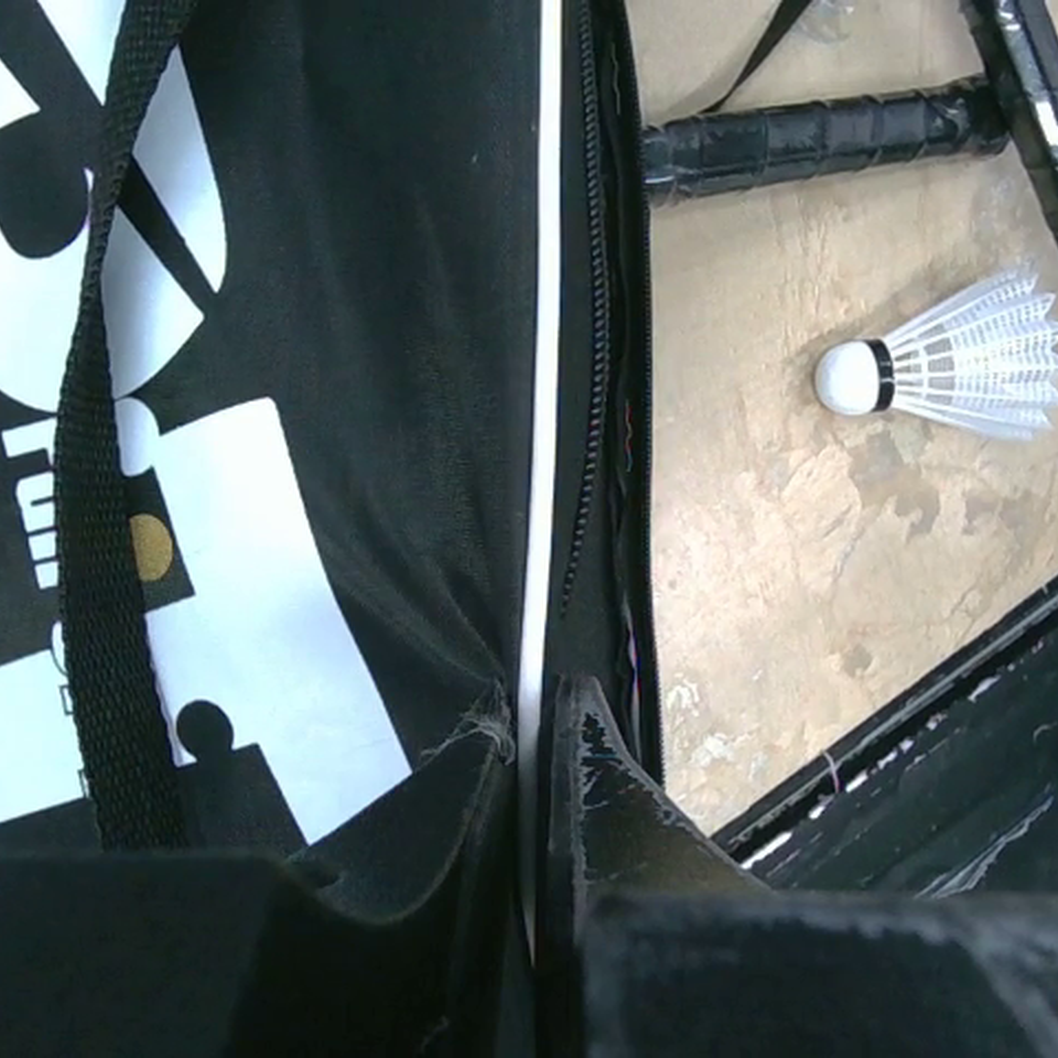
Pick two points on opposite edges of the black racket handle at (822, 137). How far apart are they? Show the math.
Actual span: about 2.2 cm
Edge pixels: (818, 103), (828, 173)
Span in pixels = sqrt((828 - 818)^2 + (173 - 103)^2) = 71 px
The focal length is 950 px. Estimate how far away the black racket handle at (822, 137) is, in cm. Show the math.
Depth = focal length * actual span / span in pixels = 950 * 2.2 / 71 = 29.4 cm
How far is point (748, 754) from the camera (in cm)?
35.2
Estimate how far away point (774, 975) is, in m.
0.032
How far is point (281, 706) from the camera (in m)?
0.199
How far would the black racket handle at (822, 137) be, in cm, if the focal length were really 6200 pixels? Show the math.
Depth = focal length * actual span / span in pixels = 6200 * 2.2 / 71 = 192.1 cm
